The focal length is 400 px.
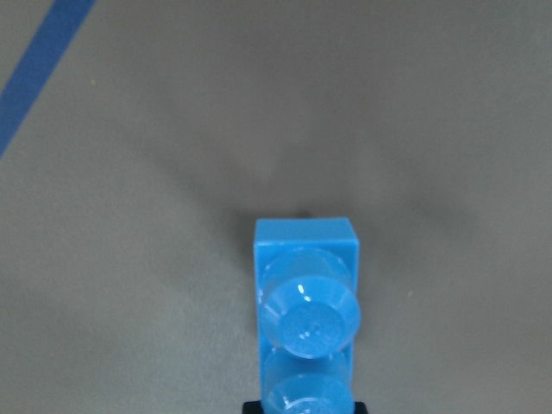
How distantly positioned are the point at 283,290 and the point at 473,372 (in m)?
0.123

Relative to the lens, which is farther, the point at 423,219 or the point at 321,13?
the point at 423,219

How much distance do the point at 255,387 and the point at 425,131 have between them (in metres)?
0.130

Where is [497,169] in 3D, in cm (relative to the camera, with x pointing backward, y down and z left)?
(-14.7, -1.5, -8.1)

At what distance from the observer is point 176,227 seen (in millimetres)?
154

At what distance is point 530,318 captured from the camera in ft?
0.556

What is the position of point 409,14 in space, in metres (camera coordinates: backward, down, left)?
(-0.129, -0.063, -0.043)

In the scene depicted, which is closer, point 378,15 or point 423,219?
point 378,15

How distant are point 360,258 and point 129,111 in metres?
0.102

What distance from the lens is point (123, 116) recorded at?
0.456 ft

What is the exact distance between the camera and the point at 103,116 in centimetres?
13.9

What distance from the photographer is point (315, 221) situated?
5.36 inches

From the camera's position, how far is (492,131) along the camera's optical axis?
0.467ft

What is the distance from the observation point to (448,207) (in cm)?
15.2

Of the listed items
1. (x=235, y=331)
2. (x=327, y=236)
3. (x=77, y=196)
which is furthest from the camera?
(x=235, y=331)

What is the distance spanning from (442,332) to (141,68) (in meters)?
0.158

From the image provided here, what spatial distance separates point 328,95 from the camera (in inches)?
5.41

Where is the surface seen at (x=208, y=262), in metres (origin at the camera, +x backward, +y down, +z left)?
(-0.159, 0.021, 0.027)

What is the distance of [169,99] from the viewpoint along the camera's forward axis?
0.137 metres

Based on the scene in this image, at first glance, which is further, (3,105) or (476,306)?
(476,306)

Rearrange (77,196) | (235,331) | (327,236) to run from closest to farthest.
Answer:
(327,236), (77,196), (235,331)

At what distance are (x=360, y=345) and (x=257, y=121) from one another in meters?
0.105

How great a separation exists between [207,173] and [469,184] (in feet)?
0.318
